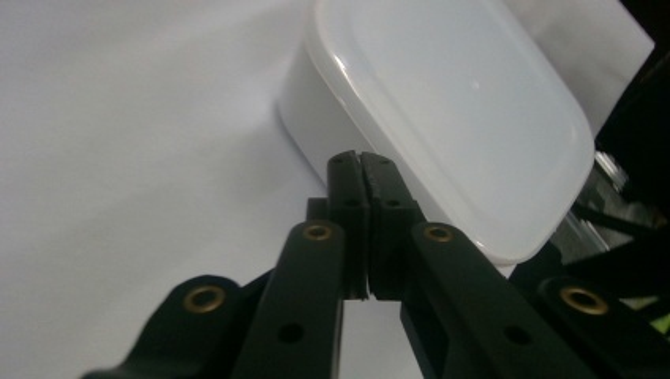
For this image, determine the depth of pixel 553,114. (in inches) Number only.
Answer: 6
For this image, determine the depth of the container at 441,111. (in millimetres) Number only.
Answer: 126
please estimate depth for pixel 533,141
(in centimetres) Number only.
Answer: 15
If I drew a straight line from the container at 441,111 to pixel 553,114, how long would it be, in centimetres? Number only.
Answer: 7
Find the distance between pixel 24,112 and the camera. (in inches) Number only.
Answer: 5
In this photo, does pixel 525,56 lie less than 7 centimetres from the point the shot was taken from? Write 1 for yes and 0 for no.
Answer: 0
